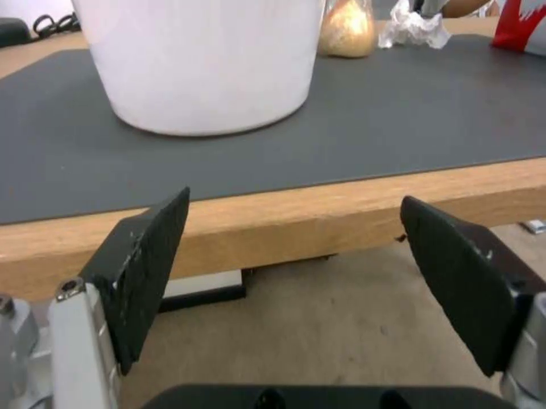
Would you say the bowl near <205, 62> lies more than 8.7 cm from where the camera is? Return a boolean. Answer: true
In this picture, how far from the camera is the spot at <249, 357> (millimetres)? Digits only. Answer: 936
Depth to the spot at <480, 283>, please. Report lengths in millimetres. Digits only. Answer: 81
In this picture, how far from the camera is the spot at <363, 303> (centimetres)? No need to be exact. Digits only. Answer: 109
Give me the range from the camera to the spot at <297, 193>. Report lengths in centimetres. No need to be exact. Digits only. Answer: 16
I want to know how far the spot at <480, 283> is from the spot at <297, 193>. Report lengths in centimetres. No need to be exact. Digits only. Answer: 10
